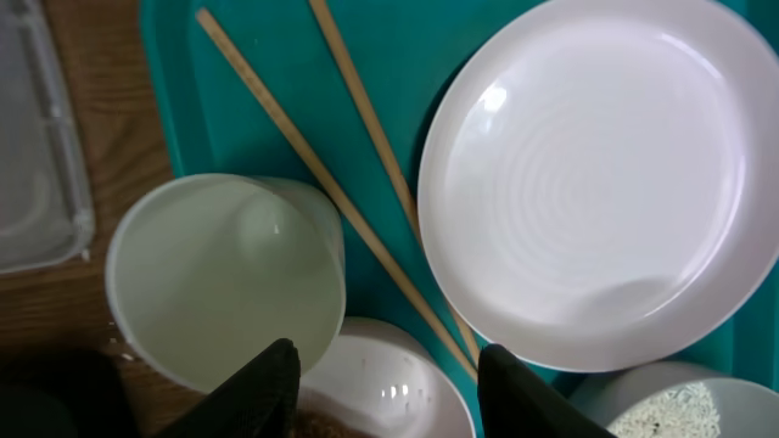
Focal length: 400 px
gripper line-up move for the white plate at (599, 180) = 10.9 centimeters right and 0.1 centimeters up.
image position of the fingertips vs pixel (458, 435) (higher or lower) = Higher.
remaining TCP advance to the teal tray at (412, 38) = 14.2 centimeters.
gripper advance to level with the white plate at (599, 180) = 12.3 centimeters.
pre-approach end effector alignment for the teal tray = 1.1 centimeters right and 6.7 centimeters up.
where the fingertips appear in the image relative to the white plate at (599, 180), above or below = Below.
